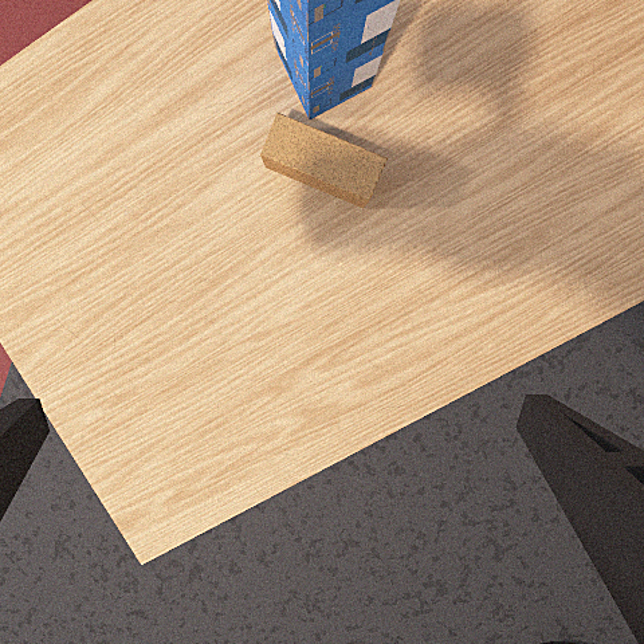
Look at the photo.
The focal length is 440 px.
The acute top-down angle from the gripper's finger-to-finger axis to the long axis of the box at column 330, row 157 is 23°.
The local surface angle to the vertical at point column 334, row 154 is 90°.
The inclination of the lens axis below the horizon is 84°.
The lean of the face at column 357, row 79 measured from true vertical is 0°.
